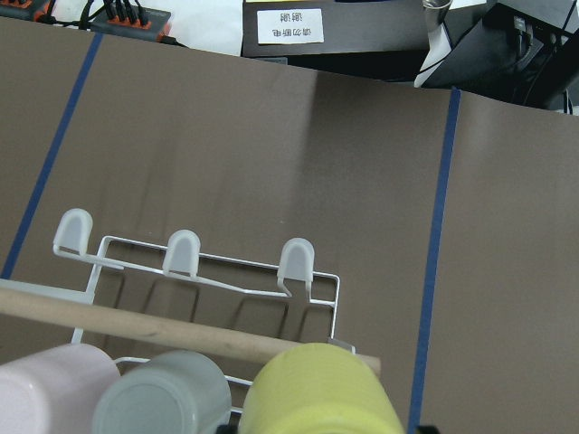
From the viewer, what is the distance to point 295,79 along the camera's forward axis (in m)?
0.46

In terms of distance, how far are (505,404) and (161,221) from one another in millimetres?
361

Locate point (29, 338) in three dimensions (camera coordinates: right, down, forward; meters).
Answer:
(-0.242, 0.114, 0.386)

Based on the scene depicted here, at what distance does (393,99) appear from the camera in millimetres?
448

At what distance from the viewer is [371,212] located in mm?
417

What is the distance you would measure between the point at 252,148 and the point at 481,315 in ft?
0.90

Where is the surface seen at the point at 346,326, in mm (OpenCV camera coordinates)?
(52, 103, 388)

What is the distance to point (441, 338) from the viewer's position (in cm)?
38.5

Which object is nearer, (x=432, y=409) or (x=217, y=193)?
(x=432, y=409)

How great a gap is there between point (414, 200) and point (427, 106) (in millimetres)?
107

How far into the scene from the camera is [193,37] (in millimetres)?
589

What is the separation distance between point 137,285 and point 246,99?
0.726 ft

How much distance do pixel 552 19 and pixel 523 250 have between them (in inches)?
13.34

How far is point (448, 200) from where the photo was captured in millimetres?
419

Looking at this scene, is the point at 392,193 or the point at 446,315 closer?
the point at 446,315

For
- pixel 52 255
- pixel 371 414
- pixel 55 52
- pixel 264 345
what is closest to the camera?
pixel 371 414

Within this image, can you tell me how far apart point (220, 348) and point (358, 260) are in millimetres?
215

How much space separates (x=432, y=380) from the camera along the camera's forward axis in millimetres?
376

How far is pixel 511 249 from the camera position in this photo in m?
0.41

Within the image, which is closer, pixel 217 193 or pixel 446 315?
pixel 446 315

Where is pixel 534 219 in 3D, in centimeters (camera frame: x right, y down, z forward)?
(24.2, 0.4, 41.5)

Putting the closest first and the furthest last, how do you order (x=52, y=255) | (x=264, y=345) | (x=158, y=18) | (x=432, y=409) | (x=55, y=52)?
(x=264, y=345) < (x=432, y=409) < (x=52, y=255) < (x=55, y=52) < (x=158, y=18)

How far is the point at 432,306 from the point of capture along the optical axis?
39.3 cm
